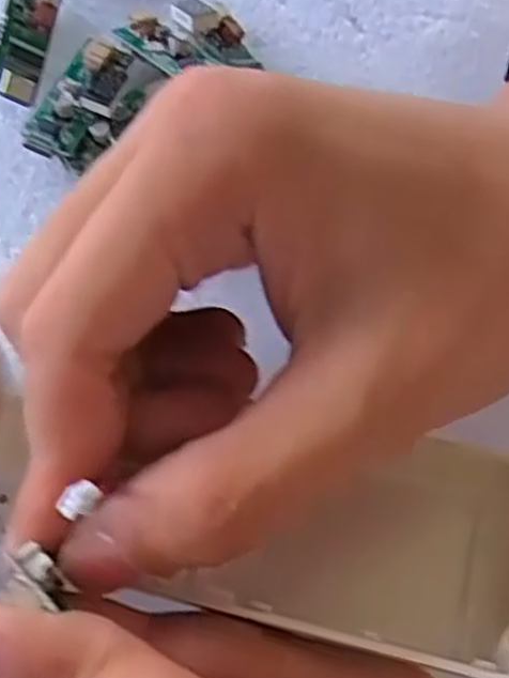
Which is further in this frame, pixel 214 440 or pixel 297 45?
pixel 297 45

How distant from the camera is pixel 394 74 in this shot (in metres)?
0.241

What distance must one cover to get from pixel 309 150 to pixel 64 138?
110 millimetres

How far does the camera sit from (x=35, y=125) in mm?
222

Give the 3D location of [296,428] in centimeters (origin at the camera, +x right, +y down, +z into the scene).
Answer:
(0.7, 1.4, 13.5)

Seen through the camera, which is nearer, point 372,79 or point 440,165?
point 440,165

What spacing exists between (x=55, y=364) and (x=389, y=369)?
0.175 ft

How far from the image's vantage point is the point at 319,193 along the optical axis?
13.5 centimetres

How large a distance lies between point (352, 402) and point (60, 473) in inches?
1.91

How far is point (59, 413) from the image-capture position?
0.136 m

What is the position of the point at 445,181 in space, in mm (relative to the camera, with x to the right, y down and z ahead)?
(32, -26, 139)

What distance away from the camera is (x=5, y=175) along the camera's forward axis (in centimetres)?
22.9

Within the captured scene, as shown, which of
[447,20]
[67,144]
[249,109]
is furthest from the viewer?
[447,20]

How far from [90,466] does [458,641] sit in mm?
76

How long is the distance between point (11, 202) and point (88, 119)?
0.030 m

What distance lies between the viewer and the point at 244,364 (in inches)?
6.51

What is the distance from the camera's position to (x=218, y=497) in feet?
0.435

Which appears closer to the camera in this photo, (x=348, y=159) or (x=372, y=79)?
(x=348, y=159)

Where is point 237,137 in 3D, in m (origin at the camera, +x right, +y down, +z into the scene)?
(-0.003, -0.032, 0.131)

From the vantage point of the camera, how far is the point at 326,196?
0.443ft

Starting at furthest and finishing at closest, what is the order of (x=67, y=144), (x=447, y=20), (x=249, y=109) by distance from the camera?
1. (x=447, y=20)
2. (x=67, y=144)
3. (x=249, y=109)

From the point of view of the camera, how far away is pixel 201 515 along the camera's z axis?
0.132 m
